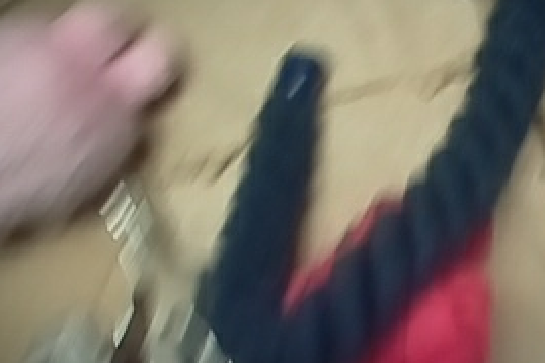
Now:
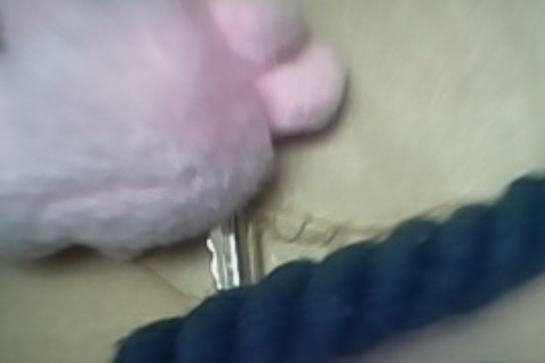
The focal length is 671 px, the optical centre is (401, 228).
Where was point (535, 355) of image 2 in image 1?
[370, 210]
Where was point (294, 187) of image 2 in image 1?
[168, 138]
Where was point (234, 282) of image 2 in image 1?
[142, 223]
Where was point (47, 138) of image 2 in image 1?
out of view
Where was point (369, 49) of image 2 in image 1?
[188, 25]
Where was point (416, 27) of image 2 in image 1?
out of view
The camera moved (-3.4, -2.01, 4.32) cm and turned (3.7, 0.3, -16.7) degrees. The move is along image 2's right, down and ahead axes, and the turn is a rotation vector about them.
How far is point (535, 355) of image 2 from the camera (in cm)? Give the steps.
Match in image 1: (370, 210)
Lens distortion: small
Without the rotation = (370, 210) rotated by (-3.7, -0.3, 16.7) degrees = (367, 244)
Parallax in x = 367 - 535 = -168 px
Pixels from centre = 367 - 401 = -34 px
Depth = (focal length × move right - pixels from centre × move ahead) / parallax = (671 × (-3.4) - (-34) × 4.32) / (-168) = (-2281.4 - (-146.88)) / (-168) = -2134.52 / (-168) = 12.7 cm
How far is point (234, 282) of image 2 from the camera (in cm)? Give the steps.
Match in image 1: (142, 223)
Lens distortion: small
Without the rotation = (142, 223) rotated by (-3.7, -0.3, 16.7) degrees = (145, 191)
Parallax in y = 191 - 282 = -91 px
Pixels from centre = 191 - 228 = -37 px
Depth = (focal length × move down - pixels from centre × move ahead) / parallax = (671 × (-2.01) - (-37) × 4.32) / (-91) = (-1348.71 - (-159.84)) / (-91) = -1188.87 / (-91) = 13.1 cm
